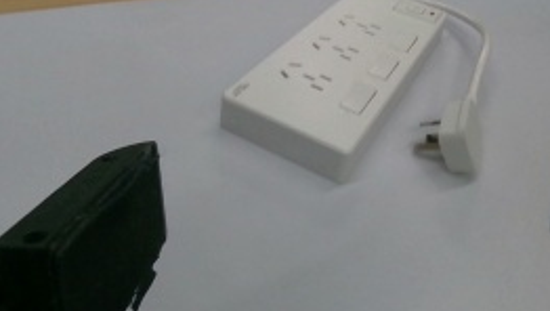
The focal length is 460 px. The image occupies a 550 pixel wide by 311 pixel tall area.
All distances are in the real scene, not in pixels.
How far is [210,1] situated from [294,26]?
81 mm

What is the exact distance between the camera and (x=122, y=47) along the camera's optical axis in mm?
346

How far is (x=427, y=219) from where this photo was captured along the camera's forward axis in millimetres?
248

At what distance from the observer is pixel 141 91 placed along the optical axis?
31.0cm

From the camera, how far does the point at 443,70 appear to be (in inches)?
14.14

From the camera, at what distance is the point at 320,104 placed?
0.273m

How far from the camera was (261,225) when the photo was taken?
239mm

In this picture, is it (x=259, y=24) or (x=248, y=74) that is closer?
(x=248, y=74)

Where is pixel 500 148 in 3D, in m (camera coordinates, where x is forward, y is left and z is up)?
(0.295, -0.152, 0.005)

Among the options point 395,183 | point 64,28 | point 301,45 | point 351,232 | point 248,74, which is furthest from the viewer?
point 64,28

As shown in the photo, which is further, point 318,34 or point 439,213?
point 318,34

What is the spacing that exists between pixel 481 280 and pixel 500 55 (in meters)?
0.240

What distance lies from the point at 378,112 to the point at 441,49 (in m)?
0.151

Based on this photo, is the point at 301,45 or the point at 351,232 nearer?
the point at 351,232

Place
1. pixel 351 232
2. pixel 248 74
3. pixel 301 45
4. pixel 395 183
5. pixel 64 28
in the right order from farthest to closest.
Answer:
1. pixel 64 28
2. pixel 301 45
3. pixel 248 74
4. pixel 395 183
5. pixel 351 232

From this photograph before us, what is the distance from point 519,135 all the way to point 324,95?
145 millimetres

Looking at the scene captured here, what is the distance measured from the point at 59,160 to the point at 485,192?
0.246 meters

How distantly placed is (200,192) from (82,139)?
0.080 metres

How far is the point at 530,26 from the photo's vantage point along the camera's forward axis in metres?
0.431

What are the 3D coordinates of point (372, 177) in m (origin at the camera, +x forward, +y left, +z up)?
(0.268, -0.058, -0.013)

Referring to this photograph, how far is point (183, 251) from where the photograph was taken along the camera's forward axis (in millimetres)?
225

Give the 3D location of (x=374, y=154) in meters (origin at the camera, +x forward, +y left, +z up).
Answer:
(0.282, -0.063, 0.001)

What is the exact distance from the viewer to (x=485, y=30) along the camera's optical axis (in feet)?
1.143
